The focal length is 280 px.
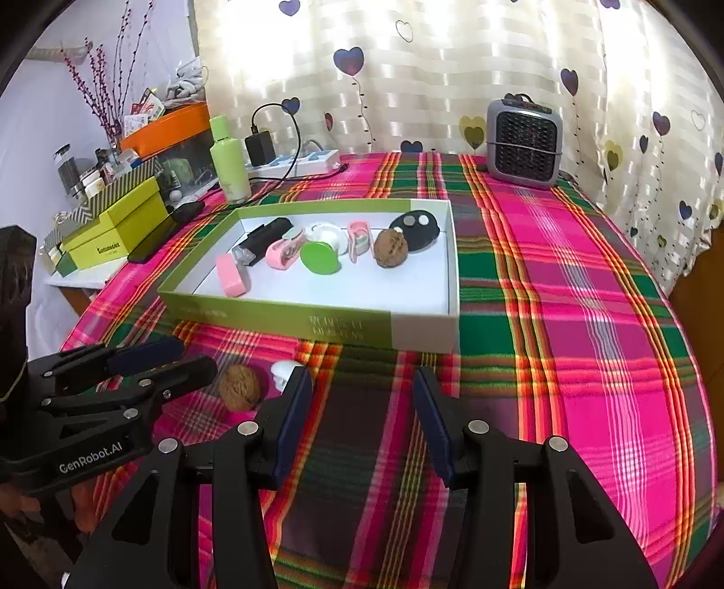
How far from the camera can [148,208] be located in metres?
0.404

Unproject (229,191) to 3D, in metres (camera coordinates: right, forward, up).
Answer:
(-0.212, 0.390, 0.182)

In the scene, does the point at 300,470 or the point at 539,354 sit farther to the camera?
the point at 539,354

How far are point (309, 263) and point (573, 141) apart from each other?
2.042 ft

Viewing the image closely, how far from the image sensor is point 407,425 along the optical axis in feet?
0.453

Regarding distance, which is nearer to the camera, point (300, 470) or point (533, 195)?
point (300, 470)

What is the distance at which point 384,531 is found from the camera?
0.098m

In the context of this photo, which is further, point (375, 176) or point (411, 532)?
point (375, 176)

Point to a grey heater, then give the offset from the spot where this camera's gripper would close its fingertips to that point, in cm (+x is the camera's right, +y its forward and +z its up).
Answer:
(524, 145), offset (23.2, 16.8, 26.1)

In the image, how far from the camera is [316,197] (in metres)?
0.357

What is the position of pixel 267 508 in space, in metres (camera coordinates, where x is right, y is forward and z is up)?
(-0.048, 0.110, -0.106)

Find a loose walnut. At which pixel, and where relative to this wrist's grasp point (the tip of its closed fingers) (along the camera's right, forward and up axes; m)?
[239, 389], offset (-0.070, 0.014, -0.012)

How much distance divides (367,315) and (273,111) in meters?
0.616

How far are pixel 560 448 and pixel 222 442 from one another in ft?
0.331

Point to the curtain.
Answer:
[453,68]

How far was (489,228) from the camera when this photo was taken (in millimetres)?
260

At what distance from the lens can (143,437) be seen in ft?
0.248

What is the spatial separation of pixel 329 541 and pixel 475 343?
144 millimetres

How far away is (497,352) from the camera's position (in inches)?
6.27

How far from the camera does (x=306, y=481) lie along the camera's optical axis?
0.397 feet
